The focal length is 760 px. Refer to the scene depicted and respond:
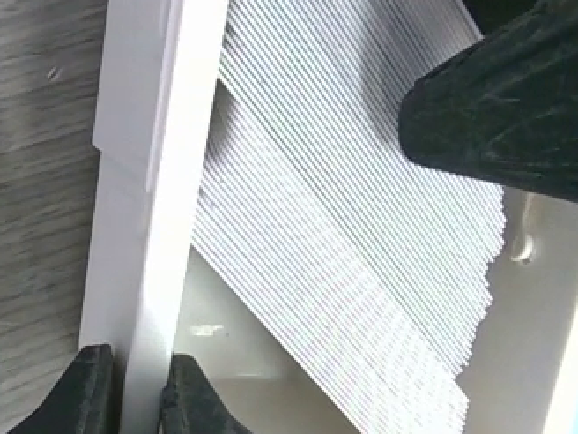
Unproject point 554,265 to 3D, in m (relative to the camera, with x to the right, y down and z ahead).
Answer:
(0.053, 0.010, 0.168)

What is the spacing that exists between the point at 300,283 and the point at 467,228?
3.6cm

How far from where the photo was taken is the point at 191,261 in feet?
0.60

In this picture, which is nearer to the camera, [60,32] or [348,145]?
[348,145]

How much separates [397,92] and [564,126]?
0.03m

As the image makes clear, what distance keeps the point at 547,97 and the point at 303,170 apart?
0.04 meters

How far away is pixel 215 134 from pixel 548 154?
4.9 cm

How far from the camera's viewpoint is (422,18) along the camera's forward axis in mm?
133

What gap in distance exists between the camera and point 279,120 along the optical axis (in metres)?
0.12

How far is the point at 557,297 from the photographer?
167 mm

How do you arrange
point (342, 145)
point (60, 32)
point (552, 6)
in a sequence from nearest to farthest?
point (552, 6), point (342, 145), point (60, 32)

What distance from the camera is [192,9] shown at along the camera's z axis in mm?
109

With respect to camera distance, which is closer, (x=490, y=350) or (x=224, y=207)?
(x=224, y=207)

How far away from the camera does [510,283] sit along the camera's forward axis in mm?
171

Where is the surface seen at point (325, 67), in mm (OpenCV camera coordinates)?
(5, -23, 125)

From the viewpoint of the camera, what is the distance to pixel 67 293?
17.2cm

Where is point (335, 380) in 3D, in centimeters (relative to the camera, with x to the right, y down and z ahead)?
(0.8, 3.0, 14.0)

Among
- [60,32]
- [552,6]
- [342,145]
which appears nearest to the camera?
[552,6]

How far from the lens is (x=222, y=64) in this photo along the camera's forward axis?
0.12 metres

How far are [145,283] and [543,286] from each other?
0.299 feet

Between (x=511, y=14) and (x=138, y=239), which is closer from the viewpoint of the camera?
(x=138, y=239)

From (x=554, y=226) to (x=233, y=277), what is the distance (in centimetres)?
7.6

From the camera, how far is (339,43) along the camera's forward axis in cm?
12.6
